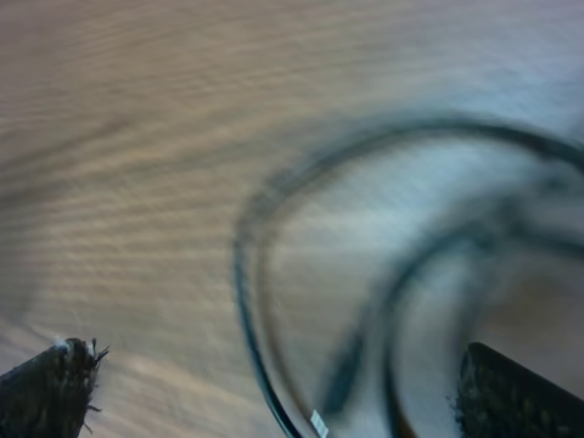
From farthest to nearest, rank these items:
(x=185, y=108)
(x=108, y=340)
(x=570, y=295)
(x=108, y=340) → (x=185, y=108) → (x=570, y=295)

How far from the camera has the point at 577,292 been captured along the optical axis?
120 mm

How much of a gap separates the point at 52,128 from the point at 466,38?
22.0 cm

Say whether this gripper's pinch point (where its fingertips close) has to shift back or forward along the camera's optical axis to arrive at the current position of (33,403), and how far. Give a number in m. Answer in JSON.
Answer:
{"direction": "back", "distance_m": 0.026}

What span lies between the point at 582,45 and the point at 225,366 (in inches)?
6.84

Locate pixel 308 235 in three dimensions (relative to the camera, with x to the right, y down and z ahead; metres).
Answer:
(0.006, 0.006, 0.157)

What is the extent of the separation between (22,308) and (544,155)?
280 mm

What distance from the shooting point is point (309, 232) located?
157 millimetres

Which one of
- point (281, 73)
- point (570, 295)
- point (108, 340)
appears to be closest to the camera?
point (570, 295)

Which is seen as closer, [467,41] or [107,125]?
[467,41]

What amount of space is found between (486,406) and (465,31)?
4.54 inches

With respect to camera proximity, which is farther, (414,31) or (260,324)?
(260,324)

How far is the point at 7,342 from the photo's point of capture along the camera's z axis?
0.801 ft

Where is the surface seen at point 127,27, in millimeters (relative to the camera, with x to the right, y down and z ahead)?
(-86, -100, 201)

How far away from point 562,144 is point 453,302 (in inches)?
2.35

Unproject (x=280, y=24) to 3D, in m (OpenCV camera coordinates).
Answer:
(-0.005, -0.081, 0.163)

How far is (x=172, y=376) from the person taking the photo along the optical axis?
0.19 metres

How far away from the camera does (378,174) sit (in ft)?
0.48

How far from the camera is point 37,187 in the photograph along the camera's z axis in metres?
0.23

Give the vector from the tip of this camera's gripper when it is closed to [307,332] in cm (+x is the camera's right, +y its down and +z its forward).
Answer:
(0.9, 1.1, 6.2)

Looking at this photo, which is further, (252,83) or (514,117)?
(252,83)

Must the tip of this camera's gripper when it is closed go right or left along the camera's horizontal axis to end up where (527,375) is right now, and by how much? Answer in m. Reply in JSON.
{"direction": "right", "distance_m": 0.048}

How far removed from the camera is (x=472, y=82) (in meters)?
0.13

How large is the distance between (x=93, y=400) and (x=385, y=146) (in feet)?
0.66

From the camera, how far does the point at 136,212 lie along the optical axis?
19.7 centimetres

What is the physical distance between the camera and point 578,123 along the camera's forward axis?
0.12 m

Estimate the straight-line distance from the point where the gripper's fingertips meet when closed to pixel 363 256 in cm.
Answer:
6.4
